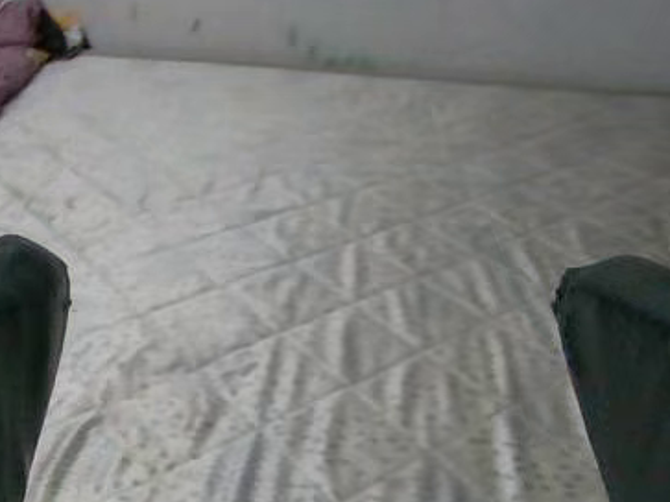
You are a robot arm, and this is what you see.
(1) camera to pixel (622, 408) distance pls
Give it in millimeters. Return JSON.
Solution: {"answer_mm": 91}
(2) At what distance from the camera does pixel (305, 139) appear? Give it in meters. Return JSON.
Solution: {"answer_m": 1.126}
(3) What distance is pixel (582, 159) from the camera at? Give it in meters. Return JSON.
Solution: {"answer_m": 1.126}
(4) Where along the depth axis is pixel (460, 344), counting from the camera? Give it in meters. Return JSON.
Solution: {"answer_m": 0.736}
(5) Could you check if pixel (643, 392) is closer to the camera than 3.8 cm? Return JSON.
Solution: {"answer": false}
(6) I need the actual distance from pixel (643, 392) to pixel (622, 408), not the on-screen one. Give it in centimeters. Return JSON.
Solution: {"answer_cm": 0.5}
